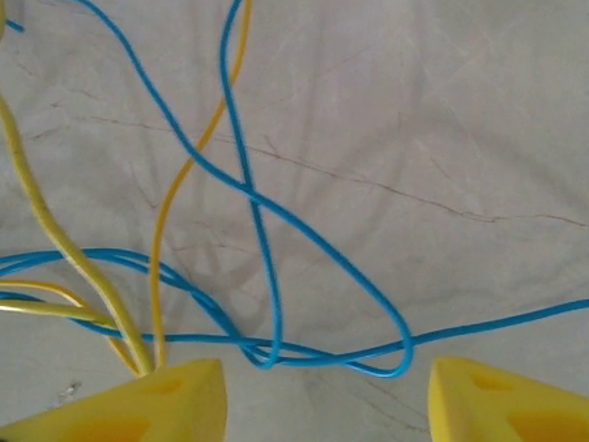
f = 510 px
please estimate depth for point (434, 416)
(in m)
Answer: 0.092 meters from the camera.
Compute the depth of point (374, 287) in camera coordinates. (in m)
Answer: Looks like 0.132 meters.
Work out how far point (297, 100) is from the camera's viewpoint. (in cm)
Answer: 14.3 centimeters, roughly.
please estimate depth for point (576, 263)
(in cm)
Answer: Looks like 12.1 centimeters.
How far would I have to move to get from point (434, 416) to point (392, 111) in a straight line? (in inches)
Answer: ~3.1 inches
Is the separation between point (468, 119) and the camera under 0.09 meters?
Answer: No
